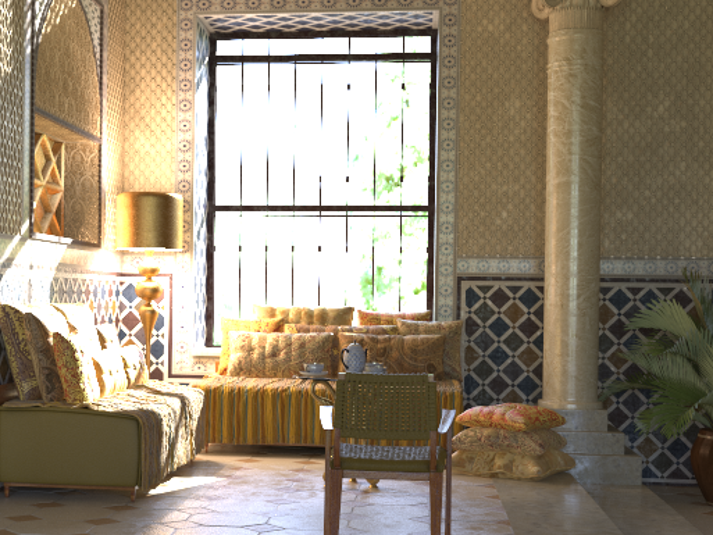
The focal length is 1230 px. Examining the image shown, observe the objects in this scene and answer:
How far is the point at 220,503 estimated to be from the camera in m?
9.82

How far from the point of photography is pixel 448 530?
27.8ft

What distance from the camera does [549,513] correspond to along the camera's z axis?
9843 millimetres

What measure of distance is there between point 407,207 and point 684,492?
459cm

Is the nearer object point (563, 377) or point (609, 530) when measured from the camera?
point (609, 530)

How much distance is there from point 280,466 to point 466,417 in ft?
6.19

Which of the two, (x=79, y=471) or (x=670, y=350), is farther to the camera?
(x=670, y=350)

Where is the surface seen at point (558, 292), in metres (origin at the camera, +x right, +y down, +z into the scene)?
(2.12, 0.27, 13.27)

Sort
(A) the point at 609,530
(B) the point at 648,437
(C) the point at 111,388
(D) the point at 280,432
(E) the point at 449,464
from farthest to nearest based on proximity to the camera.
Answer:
1. (B) the point at 648,437
2. (D) the point at 280,432
3. (C) the point at 111,388
4. (A) the point at 609,530
5. (E) the point at 449,464

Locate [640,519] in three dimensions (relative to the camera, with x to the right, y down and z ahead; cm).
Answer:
(242, 217, 1077)

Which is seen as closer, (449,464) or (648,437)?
(449,464)

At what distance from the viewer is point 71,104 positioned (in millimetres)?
12205

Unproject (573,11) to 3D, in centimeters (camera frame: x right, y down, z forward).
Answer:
(225, -268, 1330)

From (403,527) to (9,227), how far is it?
421 cm

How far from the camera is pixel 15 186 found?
10514mm

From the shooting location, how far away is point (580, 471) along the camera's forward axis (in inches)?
504

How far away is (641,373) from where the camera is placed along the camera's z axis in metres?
14.1

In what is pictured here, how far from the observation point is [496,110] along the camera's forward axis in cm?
1423

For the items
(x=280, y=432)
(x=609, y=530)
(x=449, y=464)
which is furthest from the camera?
(x=280, y=432)

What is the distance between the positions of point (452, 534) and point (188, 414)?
135 inches

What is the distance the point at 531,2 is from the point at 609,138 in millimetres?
1769

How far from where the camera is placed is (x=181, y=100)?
1441 centimetres

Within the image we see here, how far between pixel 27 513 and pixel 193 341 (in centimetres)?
542
